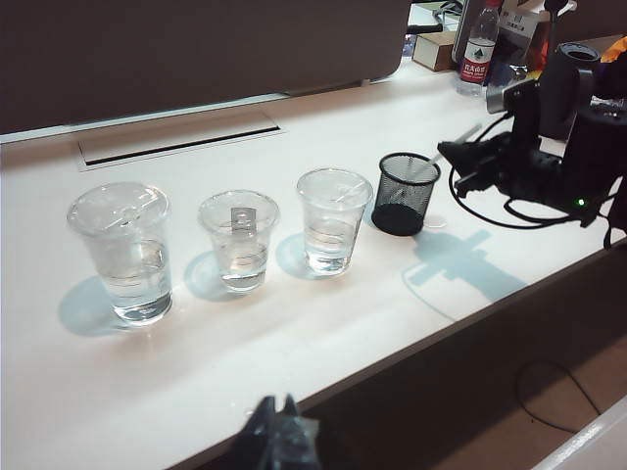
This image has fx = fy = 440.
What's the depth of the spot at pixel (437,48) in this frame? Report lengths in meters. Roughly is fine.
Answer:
1.26 m
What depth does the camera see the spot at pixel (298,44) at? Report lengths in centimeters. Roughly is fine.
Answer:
100 cm
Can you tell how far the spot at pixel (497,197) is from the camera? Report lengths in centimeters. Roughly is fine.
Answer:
80 cm
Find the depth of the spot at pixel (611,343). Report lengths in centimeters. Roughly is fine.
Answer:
155 cm
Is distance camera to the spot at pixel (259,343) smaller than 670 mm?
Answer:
Yes
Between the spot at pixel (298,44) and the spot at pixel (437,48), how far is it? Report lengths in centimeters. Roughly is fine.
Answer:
47 cm
